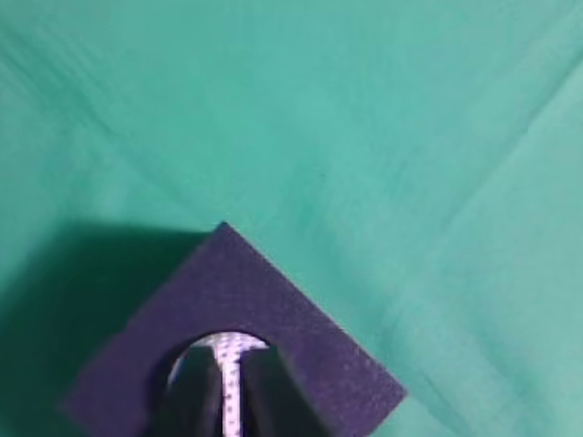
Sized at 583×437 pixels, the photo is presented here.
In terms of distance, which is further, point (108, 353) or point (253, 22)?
point (253, 22)

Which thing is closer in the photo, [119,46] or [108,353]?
[108,353]

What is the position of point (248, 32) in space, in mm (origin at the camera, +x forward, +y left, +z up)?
(373, 21, 92)

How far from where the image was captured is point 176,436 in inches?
3.46

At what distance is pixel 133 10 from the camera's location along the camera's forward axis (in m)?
0.376

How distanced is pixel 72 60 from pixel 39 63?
17 mm

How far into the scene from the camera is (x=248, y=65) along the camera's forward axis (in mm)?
371

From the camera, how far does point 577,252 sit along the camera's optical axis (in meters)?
0.360

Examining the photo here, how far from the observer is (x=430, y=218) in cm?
36.3

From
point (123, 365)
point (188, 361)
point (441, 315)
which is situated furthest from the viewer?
point (441, 315)

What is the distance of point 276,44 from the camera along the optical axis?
0.372m

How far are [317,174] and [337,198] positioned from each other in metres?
0.015

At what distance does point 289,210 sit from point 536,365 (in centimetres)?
12.9

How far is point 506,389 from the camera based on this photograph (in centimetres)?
35.5

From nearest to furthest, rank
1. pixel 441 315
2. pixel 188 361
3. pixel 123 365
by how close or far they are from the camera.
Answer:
pixel 188 361 → pixel 123 365 → pixel 441 315

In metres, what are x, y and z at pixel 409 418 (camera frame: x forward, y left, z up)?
(0.354, -0.052, -0.089)

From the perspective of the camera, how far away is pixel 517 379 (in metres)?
0.355

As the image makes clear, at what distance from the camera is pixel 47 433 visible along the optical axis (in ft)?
1.161

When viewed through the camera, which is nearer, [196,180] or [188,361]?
[188,361]

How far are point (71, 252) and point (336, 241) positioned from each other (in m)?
0.126

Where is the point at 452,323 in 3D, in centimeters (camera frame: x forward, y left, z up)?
(35.8, -7.2, -4.7)

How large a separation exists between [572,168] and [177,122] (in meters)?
0.184
